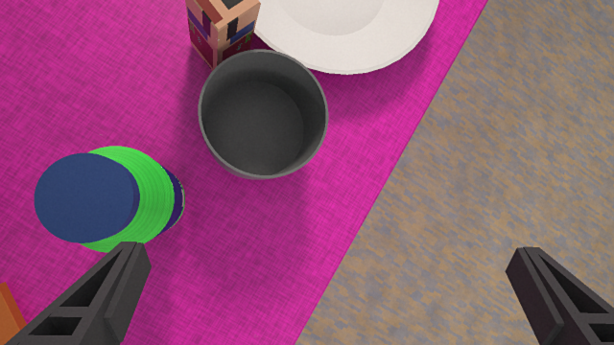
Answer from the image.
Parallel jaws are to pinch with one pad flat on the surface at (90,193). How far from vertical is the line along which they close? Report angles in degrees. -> 0
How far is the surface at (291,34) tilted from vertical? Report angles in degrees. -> 59
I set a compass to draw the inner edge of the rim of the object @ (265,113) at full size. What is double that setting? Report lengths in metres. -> 0.07
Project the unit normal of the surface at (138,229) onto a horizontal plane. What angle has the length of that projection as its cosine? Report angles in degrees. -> 20
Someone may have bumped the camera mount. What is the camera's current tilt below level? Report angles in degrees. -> 76
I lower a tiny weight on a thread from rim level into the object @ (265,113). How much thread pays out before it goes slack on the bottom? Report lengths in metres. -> 0.05
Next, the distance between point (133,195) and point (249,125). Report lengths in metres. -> 0.16
